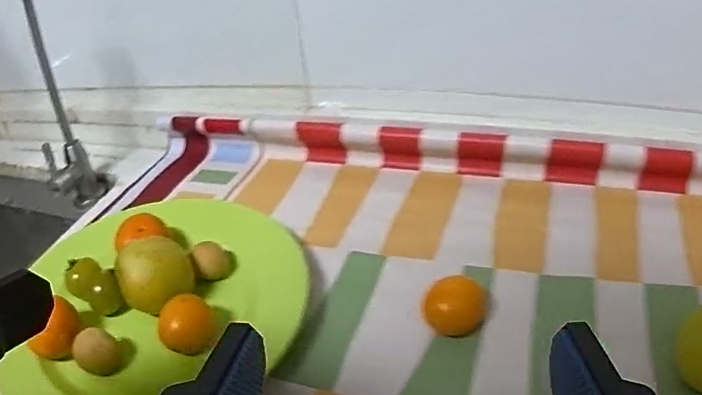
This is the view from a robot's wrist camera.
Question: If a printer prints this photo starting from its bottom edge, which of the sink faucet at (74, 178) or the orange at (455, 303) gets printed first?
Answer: The orange.

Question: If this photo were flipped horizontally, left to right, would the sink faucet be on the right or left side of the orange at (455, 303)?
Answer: Right.

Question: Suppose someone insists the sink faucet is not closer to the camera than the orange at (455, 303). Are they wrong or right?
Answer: Right.

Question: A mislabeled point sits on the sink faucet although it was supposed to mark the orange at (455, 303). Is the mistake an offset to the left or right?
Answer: Left.

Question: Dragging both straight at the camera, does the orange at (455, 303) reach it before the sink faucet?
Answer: Yes.

